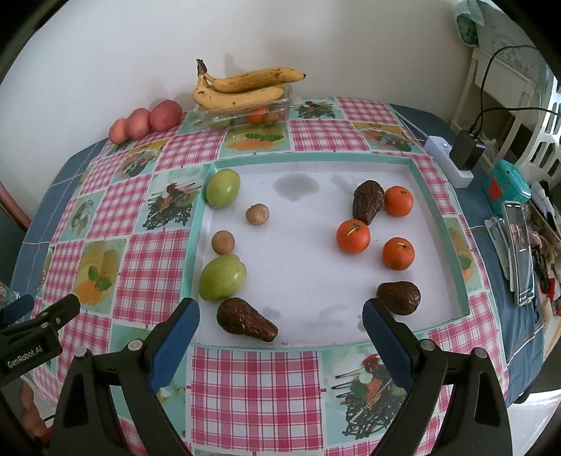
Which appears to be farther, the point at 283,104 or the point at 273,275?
the point at 283,104

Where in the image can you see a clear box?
(245,114)

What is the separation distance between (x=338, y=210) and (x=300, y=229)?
5.5 centimetres

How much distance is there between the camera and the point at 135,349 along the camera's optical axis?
6.2 cm

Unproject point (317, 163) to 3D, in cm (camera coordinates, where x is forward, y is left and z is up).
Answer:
(28.0, -5.2, 10.7)

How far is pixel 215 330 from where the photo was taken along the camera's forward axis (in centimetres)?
19.4

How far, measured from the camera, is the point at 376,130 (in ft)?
1.149

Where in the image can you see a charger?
(465, 153)

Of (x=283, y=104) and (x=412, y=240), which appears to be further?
(x=283, y=104)

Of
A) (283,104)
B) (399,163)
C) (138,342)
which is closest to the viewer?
(138,342)

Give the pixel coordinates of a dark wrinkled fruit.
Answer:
(366, 202)

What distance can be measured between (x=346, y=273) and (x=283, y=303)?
7.2cm

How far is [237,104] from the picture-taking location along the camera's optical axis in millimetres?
315

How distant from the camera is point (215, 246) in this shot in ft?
0.725

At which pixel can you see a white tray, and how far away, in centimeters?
(435, 210), 22.1 centimeters

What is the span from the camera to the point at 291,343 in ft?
0.608

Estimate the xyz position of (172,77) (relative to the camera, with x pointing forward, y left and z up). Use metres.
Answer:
(0.368, 0.266, 0.407)

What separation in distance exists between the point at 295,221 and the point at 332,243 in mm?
51

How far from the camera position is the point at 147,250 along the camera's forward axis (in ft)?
0.807

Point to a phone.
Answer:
(519, 253)

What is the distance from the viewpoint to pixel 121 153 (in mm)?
383

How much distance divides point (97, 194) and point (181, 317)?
42.2cm
